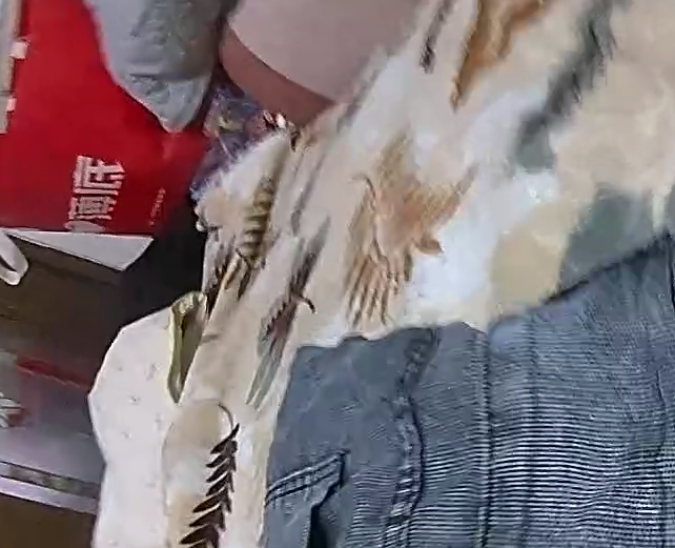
1. Distance of the spot at (611, 501) from the lens? (Unit: cm)
13.4cm
2. how far is it the spot at (571, 397) to the spot at (611, 501)
(Unit: cm)
2.9cm
3. Next: the spot at (368, 68) or the spot at (638, 116), which is closer to the camera?
the spot at (638, 116)
4. Tell me whether the spot at (102, 143) is closer to the camera than the spot at (616, 188).
no
